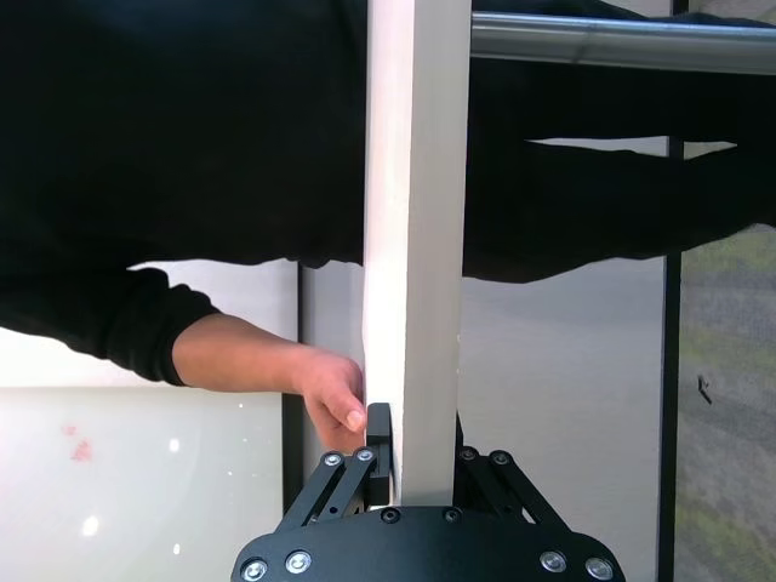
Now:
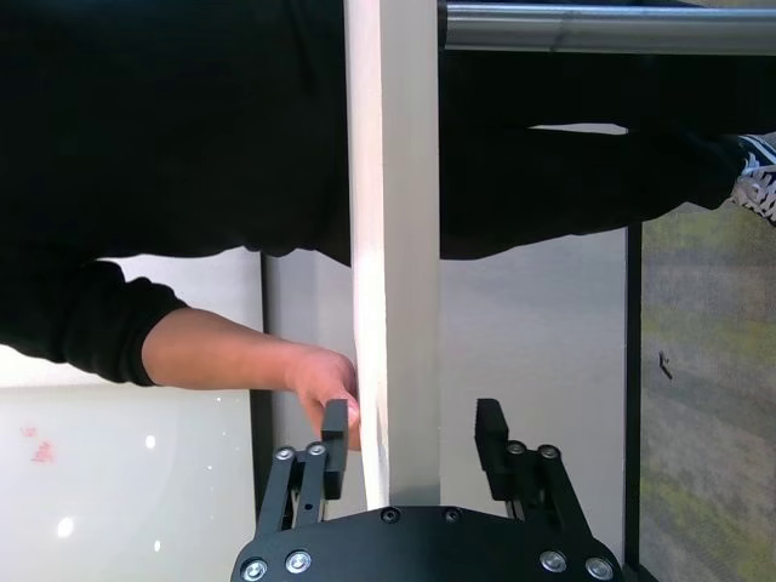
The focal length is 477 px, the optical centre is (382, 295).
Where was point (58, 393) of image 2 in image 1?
[98, 394]
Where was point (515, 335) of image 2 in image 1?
[549, 353]
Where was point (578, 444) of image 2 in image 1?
[611, 467]
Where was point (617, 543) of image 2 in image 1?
[649, 572]
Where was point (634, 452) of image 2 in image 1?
[669, 478]
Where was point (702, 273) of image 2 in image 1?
[746, 296]
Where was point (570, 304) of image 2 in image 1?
[605, 324]
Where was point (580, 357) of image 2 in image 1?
[614, 377]
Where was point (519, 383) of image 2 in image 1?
[551, 402]
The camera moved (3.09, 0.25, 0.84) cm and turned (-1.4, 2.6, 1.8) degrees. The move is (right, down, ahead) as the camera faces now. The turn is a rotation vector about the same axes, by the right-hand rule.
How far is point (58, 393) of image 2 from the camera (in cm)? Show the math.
Match in image 1: (98, 394)
Lens distortion: small
With the camera's turn undone = (98, 394) rotated by (1.4, -2.6, -1.8) degrees = (73, 394)
Shift in x = 73 - 58 = 15 px
Pixels from centre = 73 - 382 = -309 px
Depth = (focal length * move right - pixels from centre * move ahead) / shift = (477 * 3.09 - (-309) * 0.84) / 15 = (1473.93 - (-259.56)) / 15 = 1733.49 / 15 = 115.6 cm
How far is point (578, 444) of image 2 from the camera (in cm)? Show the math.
Match in image 1: (611, 467)
Lens distortion: small
With the camera's turn undone = (611, 467) rotated by (1.4, -2.6, -1.8) degrees = (588, 444)
Shift in x = 588 - 578 = 10 px
Pixels from centre = 588 - 382 = 206 px
Depth = (focal length * move right - pixels from centre * move ahead) / shift = (477 * 3.09 - 206 * 0.84) / 10 = (1473.93 - 173.04) / 10 = 1300.89 / 10 = 130.1 cm
